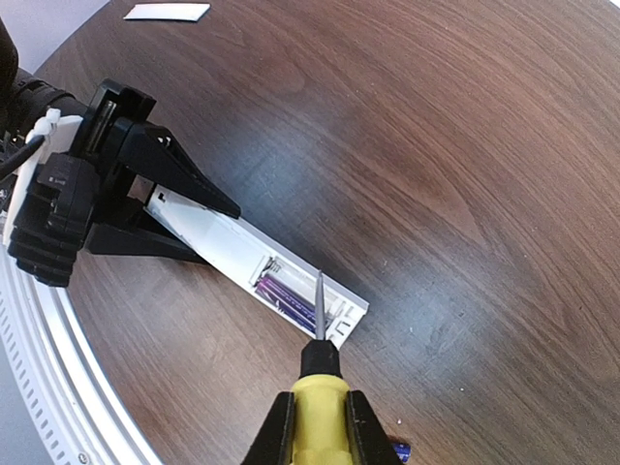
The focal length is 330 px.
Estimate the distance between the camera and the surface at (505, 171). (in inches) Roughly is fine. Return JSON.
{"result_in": 8}

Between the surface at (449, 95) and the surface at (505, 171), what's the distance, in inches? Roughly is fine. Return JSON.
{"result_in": 3}

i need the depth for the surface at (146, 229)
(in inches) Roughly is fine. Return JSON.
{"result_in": 8}

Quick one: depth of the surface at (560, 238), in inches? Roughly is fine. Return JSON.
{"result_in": 7}

